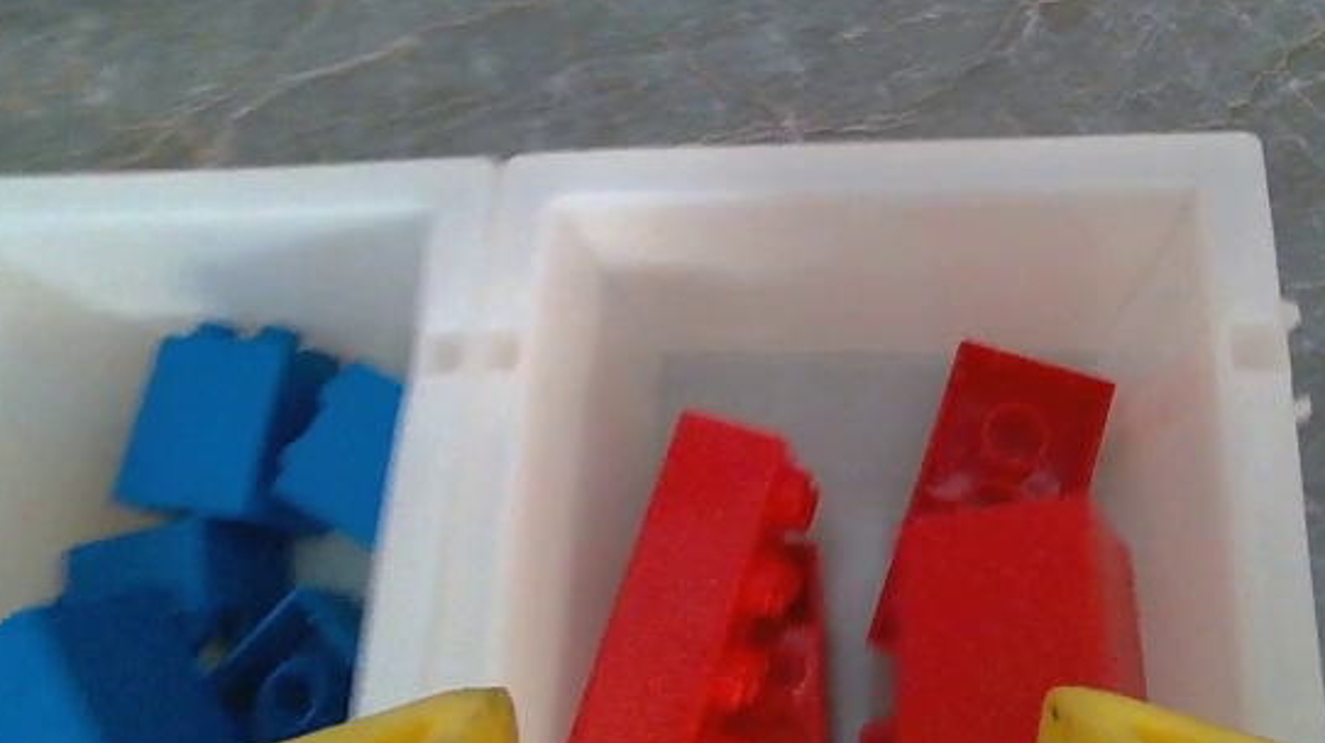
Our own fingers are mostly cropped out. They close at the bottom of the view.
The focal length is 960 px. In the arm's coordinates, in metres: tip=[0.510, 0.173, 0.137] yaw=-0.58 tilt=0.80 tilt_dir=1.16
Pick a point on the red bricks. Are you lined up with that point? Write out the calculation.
Red bricks: pixel (1001, 631)
Where the gripper would land if it went straight down: (860, 720)
Error right in the picture ~ 0.025 m
Error up in the picture ~ 0.013 m
Picture right, in the arm's axes = (cos(yaw), sin(yaw)) = (cos(-0.58), sin(-0.58)) = (0.836, -0.548)
Picture up, in the arm's axes = (-sin(yaw), cos(yaw)) = (0.548, 0.836)
Move = error right * picture right + error up * picture up = 0.025 * (0.836, -0.548) + 0.013 * (0.548, 0.836) = (0.028, -0.003) m
Goal = tip + move = (0.510, 0.173) + (0.028, -0.003) = (0.538, 0.170) m
Distance to move = sqrt(0.028**2 + (-0.003)**2) = 0.028 m
Lined up (within 0.02 m)? 0.028 >= 0.02, so no
